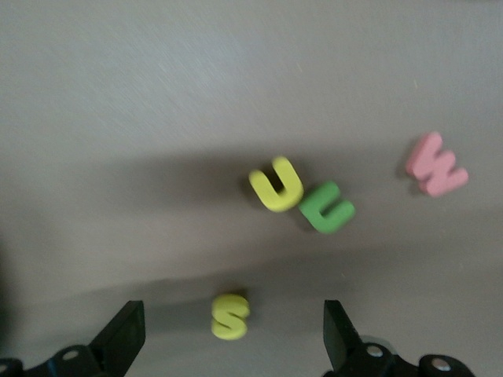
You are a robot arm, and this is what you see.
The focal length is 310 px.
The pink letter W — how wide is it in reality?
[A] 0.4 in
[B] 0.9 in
B

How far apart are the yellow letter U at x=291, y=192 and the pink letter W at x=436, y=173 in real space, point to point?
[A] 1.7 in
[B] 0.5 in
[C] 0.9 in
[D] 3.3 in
D

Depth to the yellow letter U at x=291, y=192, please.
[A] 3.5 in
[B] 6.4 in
B

